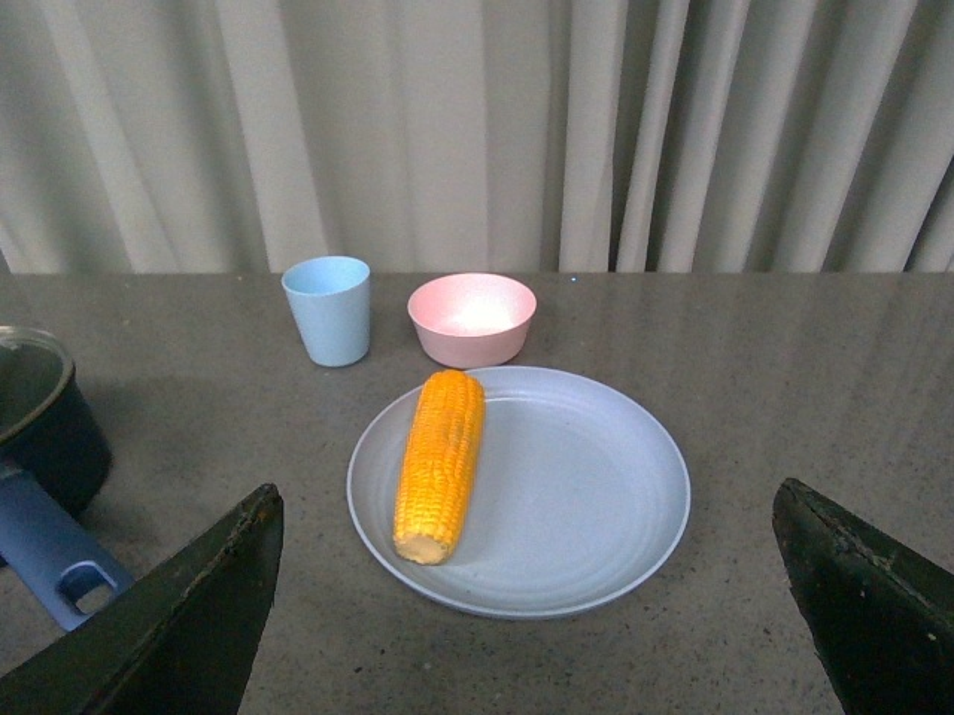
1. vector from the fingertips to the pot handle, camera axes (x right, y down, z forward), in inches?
(-7.9, 2.6, 6.6)
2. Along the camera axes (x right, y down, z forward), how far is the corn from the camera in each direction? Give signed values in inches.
(-0.9, 2.2, 15.2)
